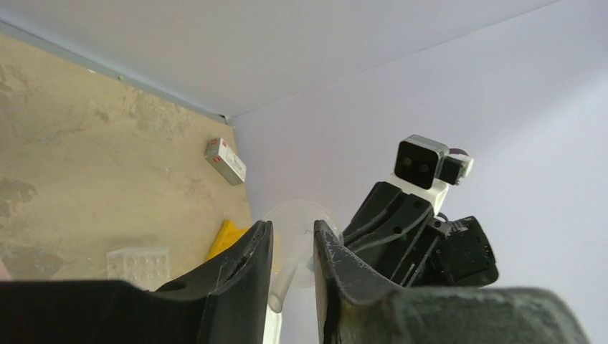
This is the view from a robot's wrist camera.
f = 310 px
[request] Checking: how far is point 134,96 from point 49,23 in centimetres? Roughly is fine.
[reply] 15 cm
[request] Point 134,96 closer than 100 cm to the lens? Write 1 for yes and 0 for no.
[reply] 1
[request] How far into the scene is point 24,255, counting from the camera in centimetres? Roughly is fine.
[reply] 31 cm
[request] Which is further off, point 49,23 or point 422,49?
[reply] point 422,49
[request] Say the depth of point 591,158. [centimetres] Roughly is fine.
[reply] 63 cm
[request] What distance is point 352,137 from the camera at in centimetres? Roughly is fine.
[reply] 77 cm
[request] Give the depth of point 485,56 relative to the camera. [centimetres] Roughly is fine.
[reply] 70 cm
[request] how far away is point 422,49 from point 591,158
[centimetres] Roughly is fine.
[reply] 43 cm
